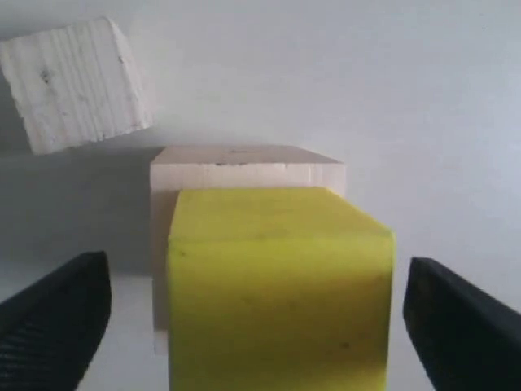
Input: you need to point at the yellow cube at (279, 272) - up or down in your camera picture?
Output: up
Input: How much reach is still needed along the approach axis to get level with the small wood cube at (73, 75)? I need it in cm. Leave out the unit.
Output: 7.5
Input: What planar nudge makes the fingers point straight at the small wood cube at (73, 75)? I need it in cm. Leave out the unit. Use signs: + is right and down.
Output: [-8.0, -5.2]
